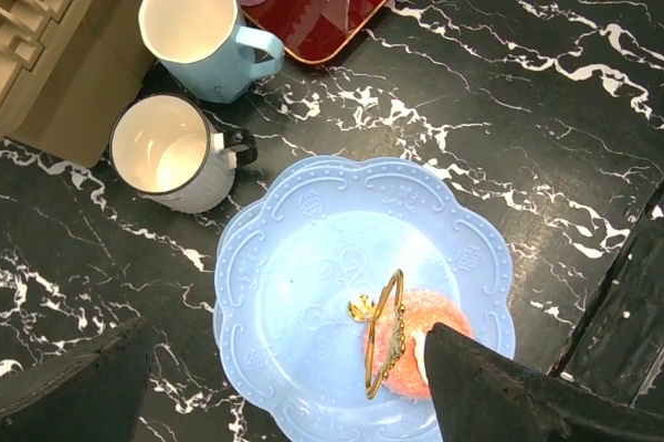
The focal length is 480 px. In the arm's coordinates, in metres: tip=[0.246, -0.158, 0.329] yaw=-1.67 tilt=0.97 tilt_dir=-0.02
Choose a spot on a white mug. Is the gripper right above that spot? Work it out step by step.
White mug: pixel (177, 159)
Where the gripper would land: (312, 319)
Gap right in the picture: about -0.119 m
Gap up in the picture: about 0.130 m
Picture right, in the arm's axes = (cos(yaw), sin(yaw)) = (cos(-1.67), sin(-1.67)) = (-0.099, -0.995)
Picture up, in the arm's axes = (-sin(yaw), cos(yaw)) = (0.995, -0.099)
Move = gap right * picture right + gap up * picture up = -0.119 * (-0.099, -0.995) + 0.130 * (0.995, -0.099) = (0.141, 0.106) m
Target = tip + move = (0.246, -0.158) + (0.141, 0.106) = (0.387, -0.052) m
Length of the move = sqrt(0.141^2 + 0.106^2) = 0.176 m
Lined up (within 0.02 m)? 0.176 >= 0.02, so no
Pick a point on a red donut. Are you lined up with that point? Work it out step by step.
Red donut: pixel (431, 308)
Where the gripper would land: (312, 319)
Gap right in the picture: about 0.060 m
Gap up in the picture: about 0.006 m
Picture right, in the arm's axes = (cos(yaw), sin(yaw)) = (cos(-1.67), sin(-1.67)) = (-0.099, -0.995)
Picture up, in the arm's axes = (-sin(yaw), cos(yaw)) = (0.995, -0.099)
Move = gap right * picture right + gap up * picture up = 0.060 * (-0.099, -0.995) + 0.006 * (0.995, -0.099) = (0.000, -0.060) m
Target = tip + move = (0.246, -0.158) + (0.000, -0.060) = (0.246, -0.218) m
Length of the move = sqrt(0.000^2 + (-0.060)^2) = 0.060 m
Lined up (within 0.02 m)? 0.060 >= 0.02, so no
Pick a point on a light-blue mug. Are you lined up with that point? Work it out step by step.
Light-blue mug: pixel (200, 39)
Where the gripper would land: (312, 319)
Gap right in the picture: about -0.097 m
Gap up in the picture: about 0.223 m
Picture right, in the arm's axes = (cos(yaw), sin(yaw)) = (cos(-1.67), sin(-1.67)) = (-0.099, -0.995)
Picture up, in the arm's axes = (-sin(yaw), cos(yaw)) = (0.995, -0.099)
Move = gap right * picture right + gap up * picture up = -0.097 * (-0.099, -0.995) + 0.223 * (0.995, -0.099) = (0.231, 0.074) m
Target = tip + move = (0.246, -0.158) + (0.231, 0.074) = (0.477, -0.084) m
Length of the move = sqrt(0.231^2 + 0.074^2) = 0.243 m
Lined up (within 0.02 m)? 0.243 >= 0.02, so no
